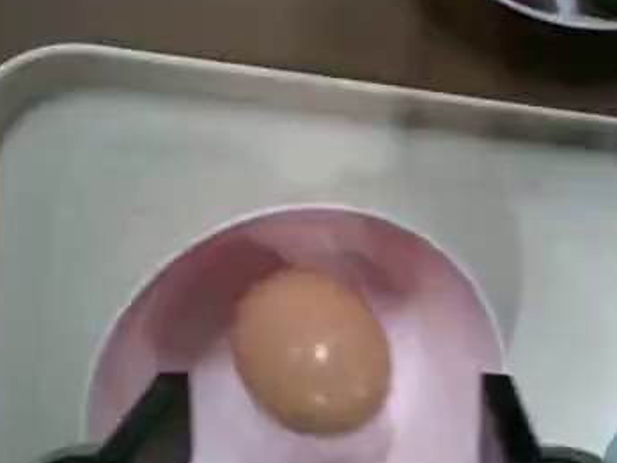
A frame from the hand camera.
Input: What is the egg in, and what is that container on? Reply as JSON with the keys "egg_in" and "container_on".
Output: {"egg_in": "pink bowl", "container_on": "pale tray"}
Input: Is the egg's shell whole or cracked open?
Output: Whole
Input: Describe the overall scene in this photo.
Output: A brown egg rests in a round pink bowl, which sits on a pale tray with a raised rim. Dark gripper fingers reach in from the lower left and right, and a dark brown surface shows behind the tray.
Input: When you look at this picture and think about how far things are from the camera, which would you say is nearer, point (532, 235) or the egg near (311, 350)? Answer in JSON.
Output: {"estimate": "egg near (311, 350)"}
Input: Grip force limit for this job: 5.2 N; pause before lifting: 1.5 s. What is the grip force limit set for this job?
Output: 5.2 N
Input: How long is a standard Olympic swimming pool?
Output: 50 metres
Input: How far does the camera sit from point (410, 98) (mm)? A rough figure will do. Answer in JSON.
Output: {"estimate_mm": 225}
